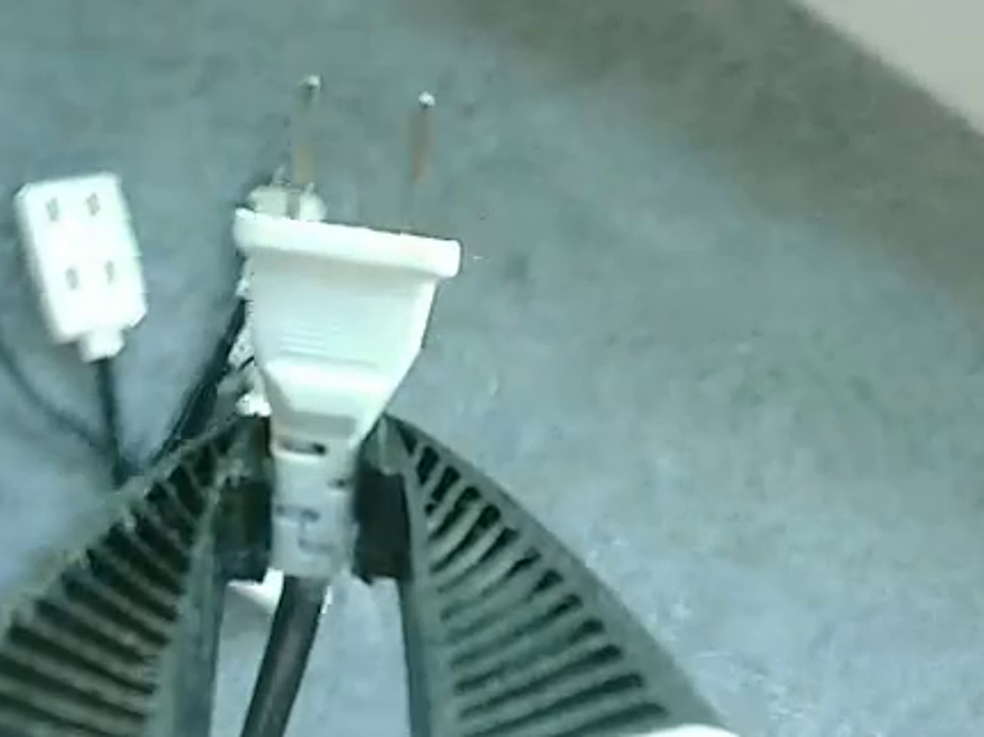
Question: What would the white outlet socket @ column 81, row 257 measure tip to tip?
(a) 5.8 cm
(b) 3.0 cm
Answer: (a) 5.8 cm

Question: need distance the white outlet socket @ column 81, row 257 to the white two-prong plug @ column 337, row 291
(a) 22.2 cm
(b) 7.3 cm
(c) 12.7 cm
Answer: (a) 22.2 cm

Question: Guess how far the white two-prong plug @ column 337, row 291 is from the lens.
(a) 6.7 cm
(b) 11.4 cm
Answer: (b) 11.4 cm

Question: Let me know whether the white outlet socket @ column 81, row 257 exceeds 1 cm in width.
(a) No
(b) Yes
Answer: (b) Yes

